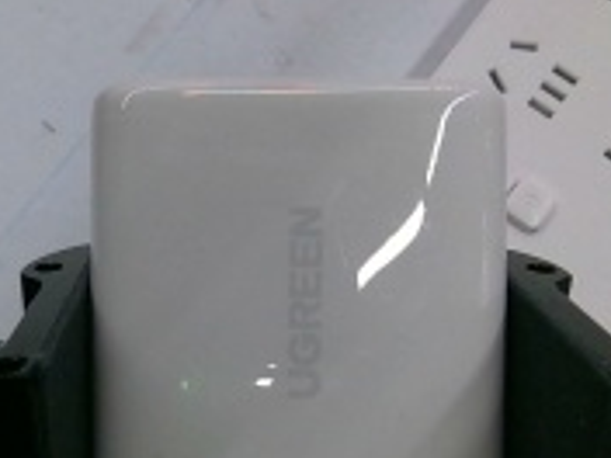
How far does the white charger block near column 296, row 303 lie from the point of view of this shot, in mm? Around 90 mm.
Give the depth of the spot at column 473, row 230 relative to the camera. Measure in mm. Around 94 mm.
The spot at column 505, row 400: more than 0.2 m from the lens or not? No.
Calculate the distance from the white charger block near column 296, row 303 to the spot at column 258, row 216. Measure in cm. Around 1.1 cm.
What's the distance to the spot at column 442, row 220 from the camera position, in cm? Around 9.3 cm.
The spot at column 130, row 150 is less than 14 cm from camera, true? Yes.
